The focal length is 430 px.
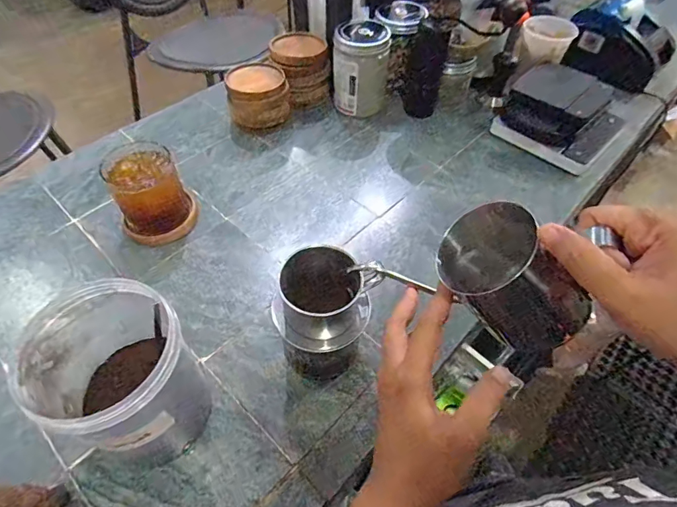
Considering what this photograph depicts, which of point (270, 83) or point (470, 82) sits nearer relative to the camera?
point (270, 83)

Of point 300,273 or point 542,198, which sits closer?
point 300,273

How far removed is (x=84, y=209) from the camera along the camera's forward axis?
602 mm

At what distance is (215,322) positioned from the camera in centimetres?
49.6

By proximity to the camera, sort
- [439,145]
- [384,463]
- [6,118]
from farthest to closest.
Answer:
1. [6,118]
2. [439,145]
3. [384,463]

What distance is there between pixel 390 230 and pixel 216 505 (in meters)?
0.374

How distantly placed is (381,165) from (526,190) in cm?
21.9

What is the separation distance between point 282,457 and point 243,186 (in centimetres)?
37.9

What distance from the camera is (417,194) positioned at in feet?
2.074

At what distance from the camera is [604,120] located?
69.3cm

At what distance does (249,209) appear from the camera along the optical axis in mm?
604

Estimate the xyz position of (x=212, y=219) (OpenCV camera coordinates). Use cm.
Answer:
(-17.4, -4.8, 59.1)

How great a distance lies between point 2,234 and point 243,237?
32.3cm

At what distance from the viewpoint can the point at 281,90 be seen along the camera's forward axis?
0.679 metres

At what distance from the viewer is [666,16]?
1.042 m

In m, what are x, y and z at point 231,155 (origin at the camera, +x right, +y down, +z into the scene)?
(-0.170, -0.156, 0.677)

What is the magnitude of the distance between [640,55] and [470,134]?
35.3 centimetres

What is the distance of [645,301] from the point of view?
8.93 inches

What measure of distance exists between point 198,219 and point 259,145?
17.8 cm

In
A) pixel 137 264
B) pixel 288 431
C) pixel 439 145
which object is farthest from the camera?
pixel 439 145

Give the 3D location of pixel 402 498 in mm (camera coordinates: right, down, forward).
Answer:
(39, 148, 264)

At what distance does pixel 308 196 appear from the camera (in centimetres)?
62.0

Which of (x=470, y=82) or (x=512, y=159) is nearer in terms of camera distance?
(x=512, y=159)
